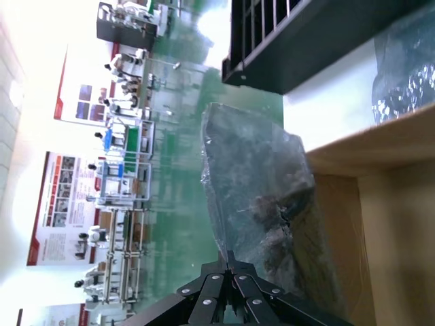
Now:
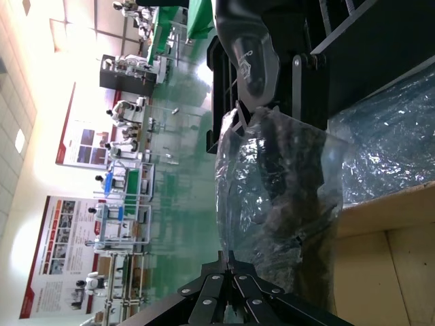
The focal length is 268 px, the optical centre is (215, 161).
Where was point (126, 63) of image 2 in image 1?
[125, 11]
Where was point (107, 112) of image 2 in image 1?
[105, 66]
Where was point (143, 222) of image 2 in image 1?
[143, 180]
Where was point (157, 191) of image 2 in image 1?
[157, 150]
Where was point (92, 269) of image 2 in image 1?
[94, 223]
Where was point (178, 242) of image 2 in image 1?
[178, 199]
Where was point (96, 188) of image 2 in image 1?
[95, 145]
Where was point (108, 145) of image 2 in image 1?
[107, 101]
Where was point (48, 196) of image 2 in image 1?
[47, 152]
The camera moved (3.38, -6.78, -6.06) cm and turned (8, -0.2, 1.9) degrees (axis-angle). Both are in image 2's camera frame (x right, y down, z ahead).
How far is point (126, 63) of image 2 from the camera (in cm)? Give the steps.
Same point in image 1: (125, 11)
Lens distortion: small
Corrected for the turn = (125, 11) rotated by (-8, 0.2, -1.9) degrees = (128, 60)
Disparity in y = 60 - 63 = -3 px, too small to triangulate
Depth by eye ≈ 637.2 cm
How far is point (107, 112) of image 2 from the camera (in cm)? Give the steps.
Same point in image 1: (105, 66)
Lens distortion: small
Corrected for the turn = (105, 66) rotated by (-8, 0.2, -1.9) degrees = (108, 110)
Disparity in y = 110 - 112 = -2 px, too small to triangulate
Depth by eye ≈ 677.7 cm
